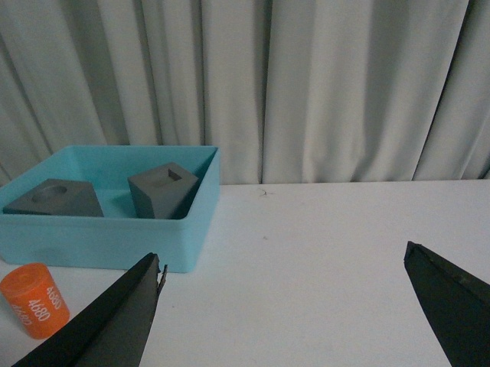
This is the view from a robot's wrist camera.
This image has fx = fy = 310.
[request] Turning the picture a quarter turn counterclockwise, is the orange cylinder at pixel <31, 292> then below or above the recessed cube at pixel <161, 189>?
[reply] Below
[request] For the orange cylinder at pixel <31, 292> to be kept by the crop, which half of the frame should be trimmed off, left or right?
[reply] Right
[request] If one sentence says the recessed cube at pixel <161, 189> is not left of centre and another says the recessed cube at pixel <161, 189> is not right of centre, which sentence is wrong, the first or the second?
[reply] The first
